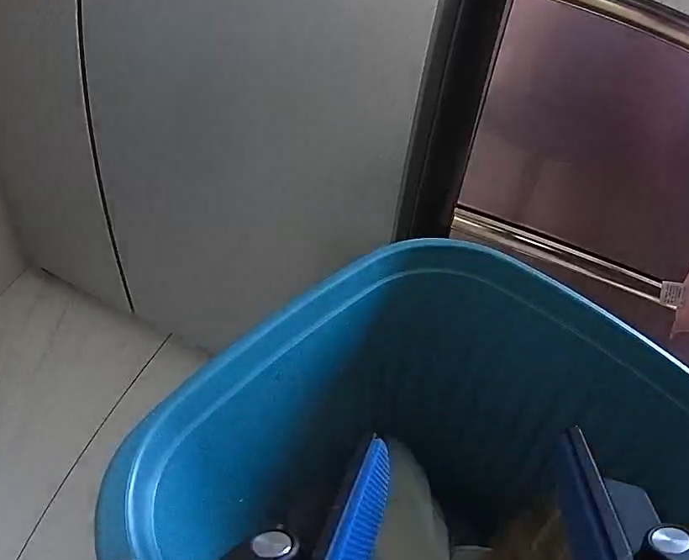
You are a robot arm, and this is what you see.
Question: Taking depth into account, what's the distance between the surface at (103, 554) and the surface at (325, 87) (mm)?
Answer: 497 mm.

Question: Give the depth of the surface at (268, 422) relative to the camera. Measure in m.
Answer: 0.202 m.

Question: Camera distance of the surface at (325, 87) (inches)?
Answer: 20.9 in.

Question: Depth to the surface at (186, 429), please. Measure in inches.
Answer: 6.4 in.

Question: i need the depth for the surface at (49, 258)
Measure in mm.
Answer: 1058 mm.

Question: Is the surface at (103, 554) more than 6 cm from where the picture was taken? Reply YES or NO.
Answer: YES.

